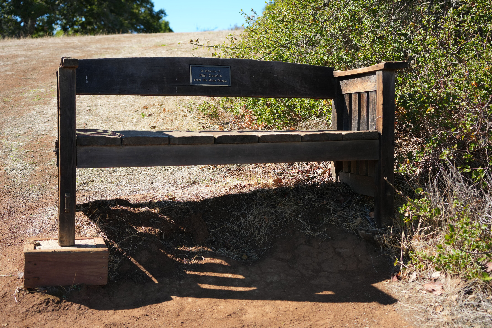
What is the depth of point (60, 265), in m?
2.703
